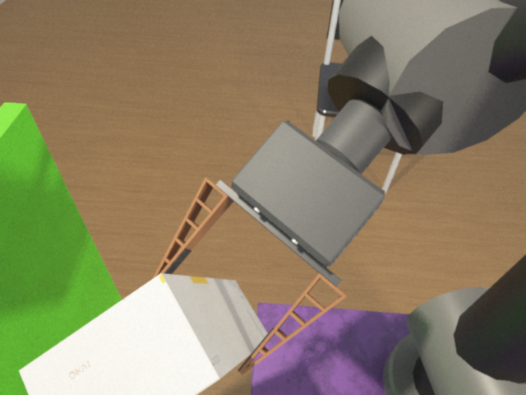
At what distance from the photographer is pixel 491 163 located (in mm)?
2215

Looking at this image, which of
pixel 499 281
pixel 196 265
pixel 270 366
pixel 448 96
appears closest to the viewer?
pixel 448 96

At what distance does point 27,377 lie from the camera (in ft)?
0.670

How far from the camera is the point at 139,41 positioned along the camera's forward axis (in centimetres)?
296.8

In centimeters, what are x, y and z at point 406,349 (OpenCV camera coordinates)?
(19.2, 20.3, 53.2)

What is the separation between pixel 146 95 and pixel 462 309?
2.429m

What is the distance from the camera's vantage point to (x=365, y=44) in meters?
0.274

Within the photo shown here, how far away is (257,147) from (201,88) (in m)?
0.674

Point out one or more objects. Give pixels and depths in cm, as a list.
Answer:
- box [154,342]: 19.7 cm

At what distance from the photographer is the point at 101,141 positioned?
2221 mm

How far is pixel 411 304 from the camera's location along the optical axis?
163.1cm

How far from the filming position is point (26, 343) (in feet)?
1.299

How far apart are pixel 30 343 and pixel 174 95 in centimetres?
230.1

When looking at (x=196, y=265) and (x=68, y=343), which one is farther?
(x=196, y=265)

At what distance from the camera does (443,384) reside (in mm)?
414

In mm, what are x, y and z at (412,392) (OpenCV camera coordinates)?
(186, 244, 496)

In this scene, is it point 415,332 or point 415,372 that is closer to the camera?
point 415,332

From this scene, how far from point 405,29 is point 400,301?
156.4cm
